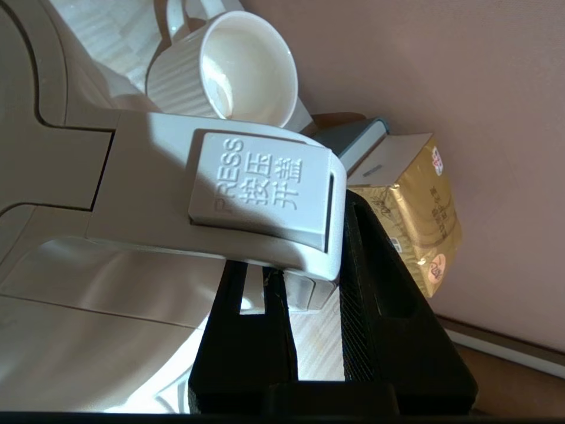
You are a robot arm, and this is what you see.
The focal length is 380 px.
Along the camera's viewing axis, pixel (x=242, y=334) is 7.8 cm out.
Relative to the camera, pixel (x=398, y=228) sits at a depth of 34.3 cm.
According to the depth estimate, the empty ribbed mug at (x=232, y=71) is 32.7 cm from the camera.
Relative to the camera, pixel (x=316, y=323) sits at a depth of 48.0 cm.
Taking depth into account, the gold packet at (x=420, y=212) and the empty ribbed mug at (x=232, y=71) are 20.8 cm apart.
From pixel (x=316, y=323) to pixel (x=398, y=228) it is 19.5 cm.
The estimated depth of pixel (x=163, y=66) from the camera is 28.6 cm.
